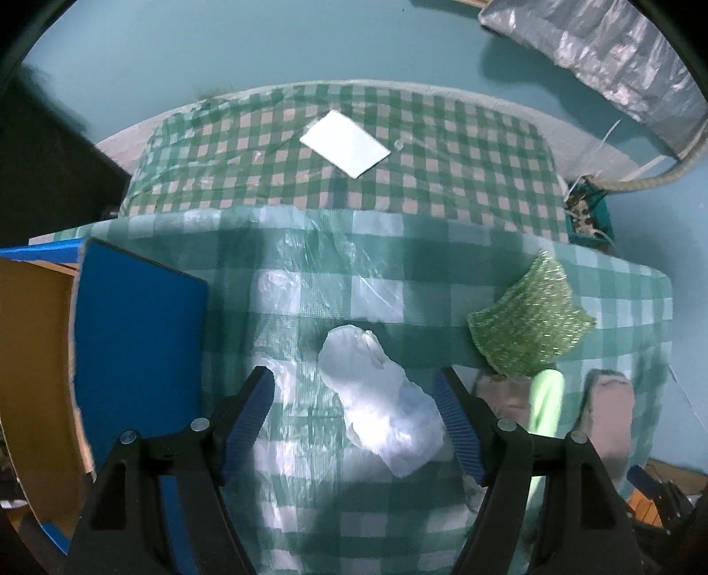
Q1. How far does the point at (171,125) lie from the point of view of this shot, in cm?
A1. 52.4 centimetres

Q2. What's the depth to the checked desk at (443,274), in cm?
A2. 18.1 centimetres

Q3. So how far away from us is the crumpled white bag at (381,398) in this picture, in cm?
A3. 13.0 centimetres

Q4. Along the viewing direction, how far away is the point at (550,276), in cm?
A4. 17.3 centimetres

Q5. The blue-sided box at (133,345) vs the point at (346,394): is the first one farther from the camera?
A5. nope

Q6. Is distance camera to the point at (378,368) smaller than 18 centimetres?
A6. yep

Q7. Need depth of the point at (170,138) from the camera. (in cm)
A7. 54.0 centimetres

